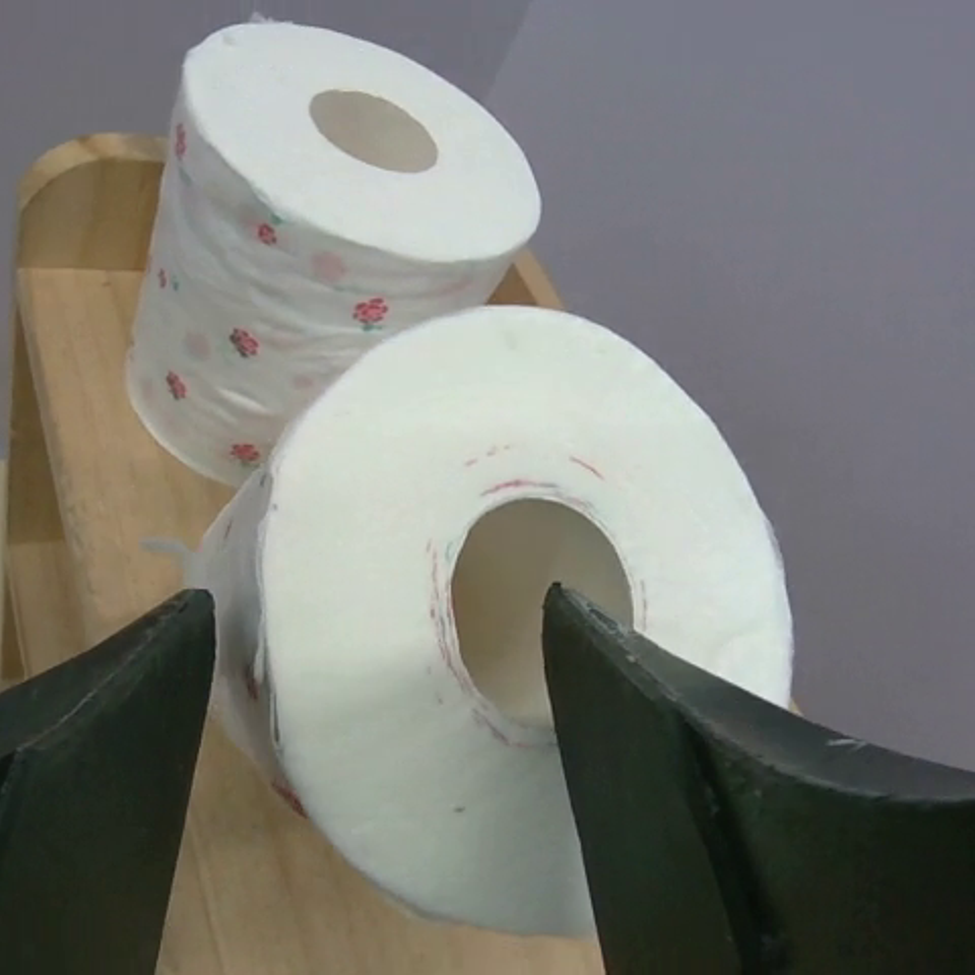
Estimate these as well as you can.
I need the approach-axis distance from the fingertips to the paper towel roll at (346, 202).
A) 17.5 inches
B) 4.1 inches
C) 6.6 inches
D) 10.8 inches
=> B)
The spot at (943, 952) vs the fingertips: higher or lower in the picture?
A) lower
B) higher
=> A)
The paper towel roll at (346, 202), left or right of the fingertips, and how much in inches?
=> left: 0.3 inches
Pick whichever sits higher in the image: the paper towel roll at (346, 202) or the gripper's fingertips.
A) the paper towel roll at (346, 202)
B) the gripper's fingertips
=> A)
